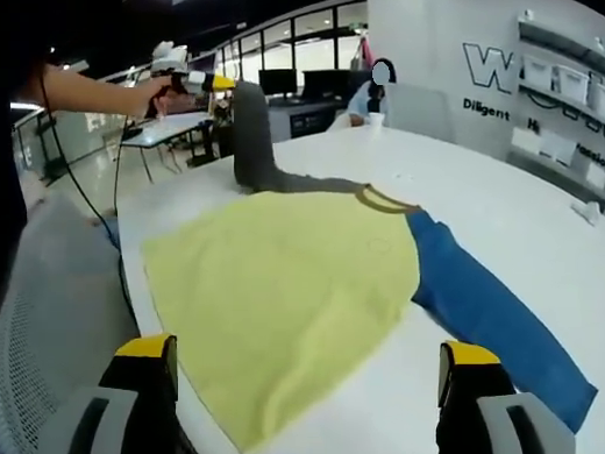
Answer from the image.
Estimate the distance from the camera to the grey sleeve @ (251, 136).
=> Around 0.477m.
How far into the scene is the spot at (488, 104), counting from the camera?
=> Around 1.707m.
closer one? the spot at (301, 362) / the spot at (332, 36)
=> The spot at (301, 362).
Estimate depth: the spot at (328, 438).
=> Around 0.139m.
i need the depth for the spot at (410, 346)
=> Around 0.206m.
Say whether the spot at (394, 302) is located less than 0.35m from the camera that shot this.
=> Yes.
